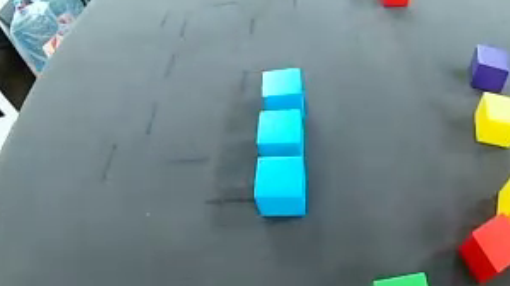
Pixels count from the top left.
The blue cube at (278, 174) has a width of 3 centimeters.
